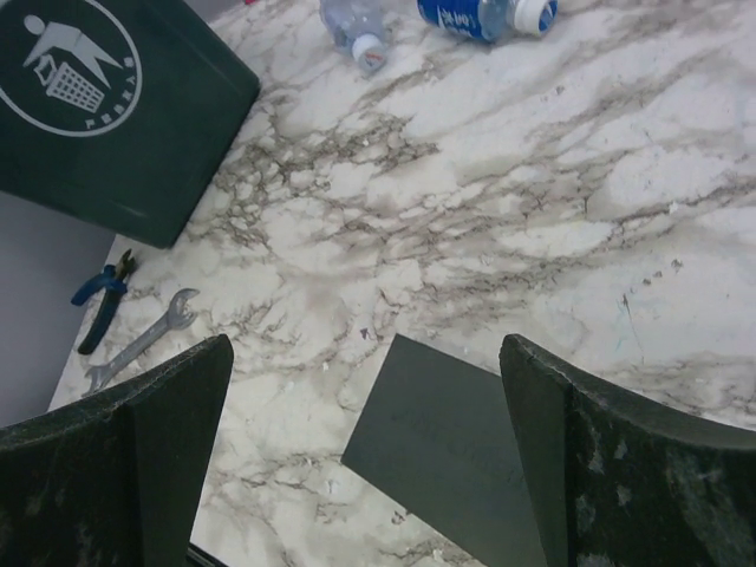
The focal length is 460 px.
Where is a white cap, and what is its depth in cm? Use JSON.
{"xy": [369, 50], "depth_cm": 46.0}
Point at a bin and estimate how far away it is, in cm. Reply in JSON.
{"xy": [126, 99], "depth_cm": 48.3}
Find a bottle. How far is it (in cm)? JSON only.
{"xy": [352, 23], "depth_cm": 48.0}
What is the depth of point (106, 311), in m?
0.622
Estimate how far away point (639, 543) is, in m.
0.071
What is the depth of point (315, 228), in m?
0.458
